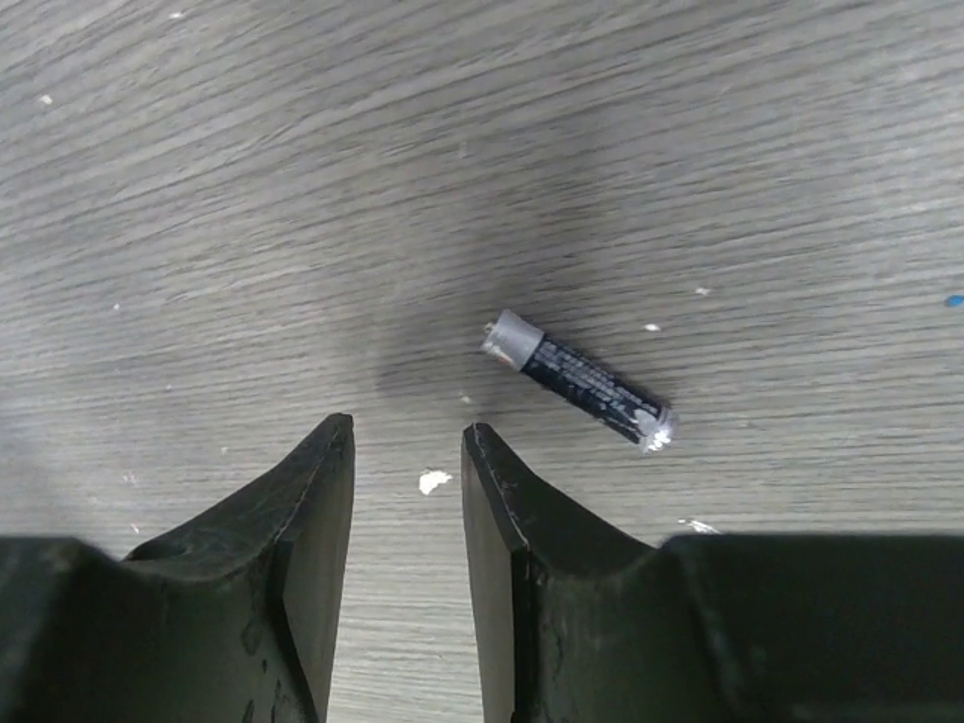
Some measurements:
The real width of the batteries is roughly 1.0 centimeters.
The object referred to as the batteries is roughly 4.5 centimeters long.
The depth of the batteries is 13.7 centimeters.
